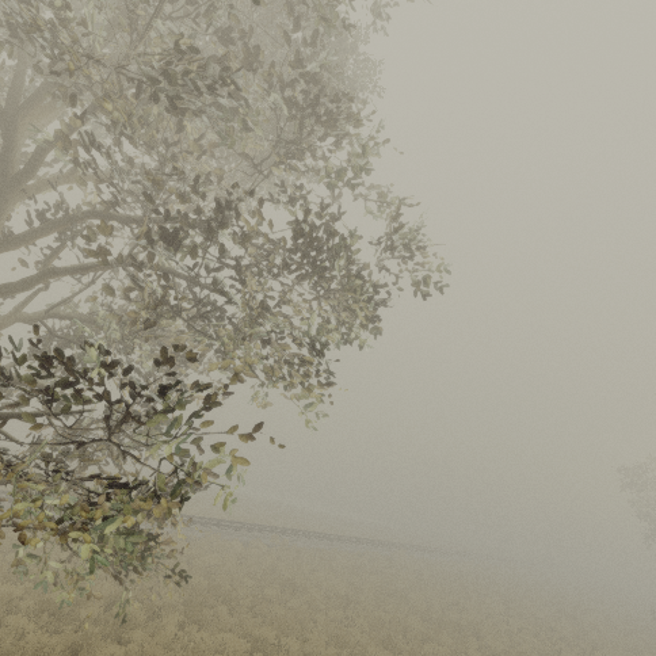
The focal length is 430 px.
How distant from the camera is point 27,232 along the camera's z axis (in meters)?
8.34

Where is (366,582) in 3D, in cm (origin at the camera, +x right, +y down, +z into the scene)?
(216, 1332, 2374)

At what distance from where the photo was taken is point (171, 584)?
52.1ft

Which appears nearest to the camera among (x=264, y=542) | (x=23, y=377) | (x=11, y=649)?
(x=23, y=377)

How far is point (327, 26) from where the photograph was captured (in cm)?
637

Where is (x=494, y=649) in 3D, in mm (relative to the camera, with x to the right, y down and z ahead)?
(6779, 12886, 17947)

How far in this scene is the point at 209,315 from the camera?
8939 millimetres

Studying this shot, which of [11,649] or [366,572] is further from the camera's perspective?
[366,572]

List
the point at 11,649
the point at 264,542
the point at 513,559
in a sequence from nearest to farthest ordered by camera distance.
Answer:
the point at 11,649 → the point at 264,542 → the point at 513,559

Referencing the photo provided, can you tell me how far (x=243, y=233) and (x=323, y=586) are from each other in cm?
1916

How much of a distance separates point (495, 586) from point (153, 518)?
33.3 meters

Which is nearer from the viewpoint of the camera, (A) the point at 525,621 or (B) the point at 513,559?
(A) the point at 525,621

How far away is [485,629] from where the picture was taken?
19885 millimetres

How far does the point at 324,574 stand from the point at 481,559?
3259cm

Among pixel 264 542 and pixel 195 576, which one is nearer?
pixel 195 576

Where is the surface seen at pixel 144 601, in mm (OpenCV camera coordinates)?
(-5478, 8183, 14057)

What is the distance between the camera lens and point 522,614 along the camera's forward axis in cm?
2506

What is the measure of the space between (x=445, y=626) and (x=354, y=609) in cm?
391

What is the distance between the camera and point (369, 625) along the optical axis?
55.4 feet

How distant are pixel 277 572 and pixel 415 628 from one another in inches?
281

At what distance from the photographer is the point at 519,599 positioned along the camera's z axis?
31317 mm
